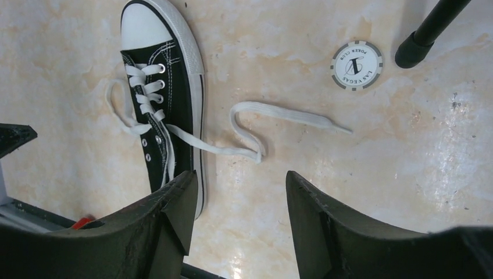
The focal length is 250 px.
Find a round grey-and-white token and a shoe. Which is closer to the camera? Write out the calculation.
Round grey-and-white token: at (356, 65), depth ≈ 20.6 cm
Shoe: at (160, 49), depth ≈ 24.9 cm
Comparison: 20.6 < 24.9
Answer: round grey-and-white token
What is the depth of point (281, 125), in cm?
24.6
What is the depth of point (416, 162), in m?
0.202
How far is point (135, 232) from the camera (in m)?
0.066
